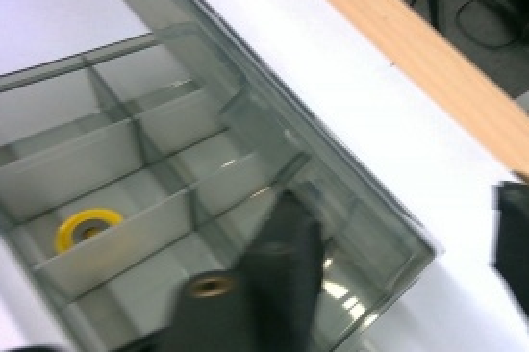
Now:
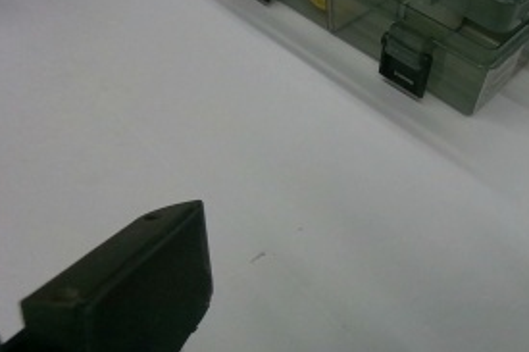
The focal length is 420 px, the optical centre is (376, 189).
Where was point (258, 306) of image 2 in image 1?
out of view
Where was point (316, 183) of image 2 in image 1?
out of view
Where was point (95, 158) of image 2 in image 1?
out of view
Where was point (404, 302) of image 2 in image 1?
out of view
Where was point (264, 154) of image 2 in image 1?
out of view
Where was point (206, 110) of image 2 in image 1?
out of view
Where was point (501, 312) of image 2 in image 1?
out of view
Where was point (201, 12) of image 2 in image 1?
out of view
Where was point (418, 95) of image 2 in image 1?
out of view
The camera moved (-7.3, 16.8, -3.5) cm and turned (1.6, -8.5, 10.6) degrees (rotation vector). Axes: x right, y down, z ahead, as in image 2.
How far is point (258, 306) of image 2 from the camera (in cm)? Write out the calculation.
In image 1: out of view, so can't triangulate
Depth by eye ≈ 14.8 cm
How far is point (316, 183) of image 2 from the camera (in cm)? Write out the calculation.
In image 1: out of view, so can't triangulate
Depth by eye ≈ 18.0 cm
